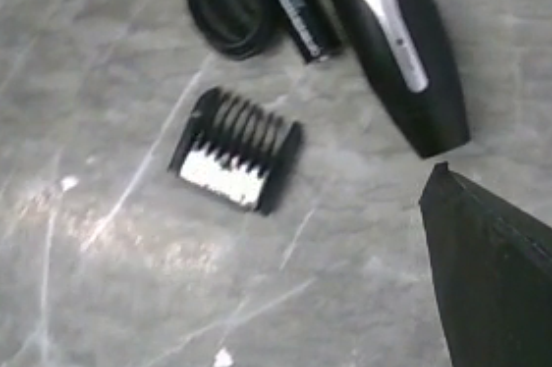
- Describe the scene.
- A grey, marble-look surface with pale streaks holds a black comb attachment, with a black trimmer-like device with a silver strip near the top. Part of a black ring-shaped item and a small dark cylinder with pale lettering are also at the top edge. A dark, pointed gripper finger comes in from the lower right.
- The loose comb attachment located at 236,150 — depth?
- It's about 13.2 in away.
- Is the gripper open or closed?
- It's unclear, because only one dark finger is plainly visible at the right.
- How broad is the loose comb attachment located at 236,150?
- About 1.9 in, judging by the image.
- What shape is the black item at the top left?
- It looks like a ring or loop, partly cut off by the top edge.
